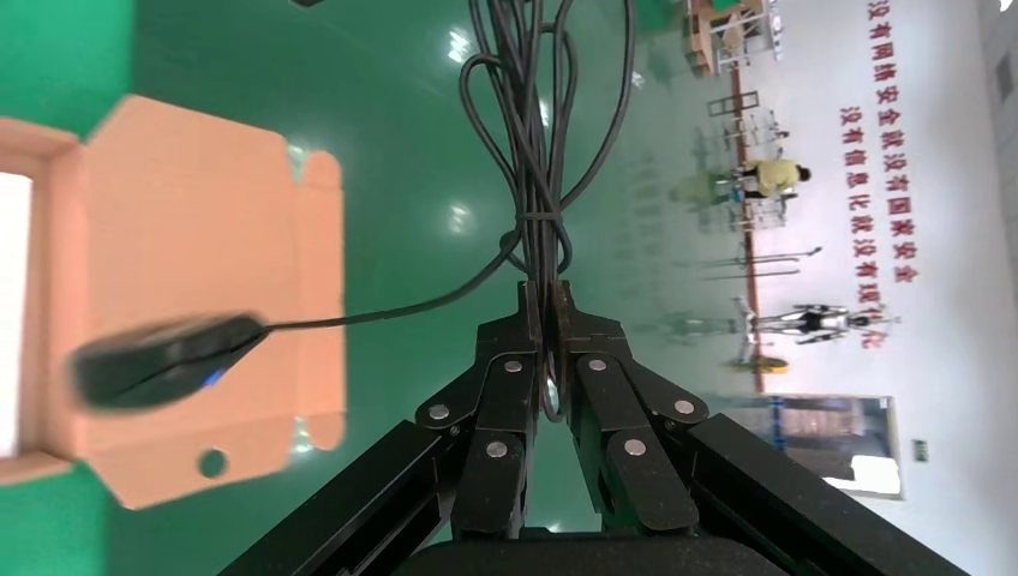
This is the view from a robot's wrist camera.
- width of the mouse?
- Best guess: 6.5 cm.
